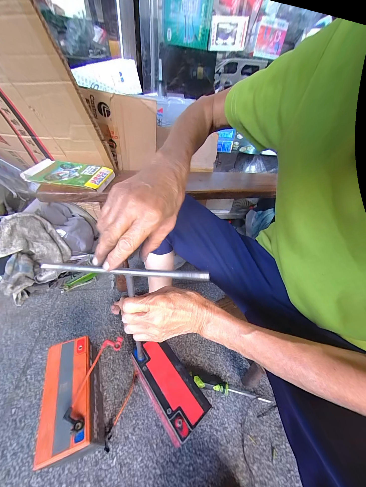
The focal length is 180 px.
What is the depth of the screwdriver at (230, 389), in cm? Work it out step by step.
Edges: (196, 384), (273, 402)
True span across the line of sight ≈ 21.2 cm
Span in the image = √((273 − 196)² + (402 − 384)²) = 79 px
Distance = focal length × true span ÷ span in the image = 180 × 21.2 ÷ 79 = 48.3 cm
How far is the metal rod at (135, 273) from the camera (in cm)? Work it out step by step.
Edges: (41, 264), (209, 277)
True span across the line of sight ≈ 20.8 cm
Span in the image = √((209 − 41)² + (277 − 264)²) = 169 px
Distance = focal length × true span ÷ span in the image = 180 × 20.8 ÷ 169 = 22.2 cm
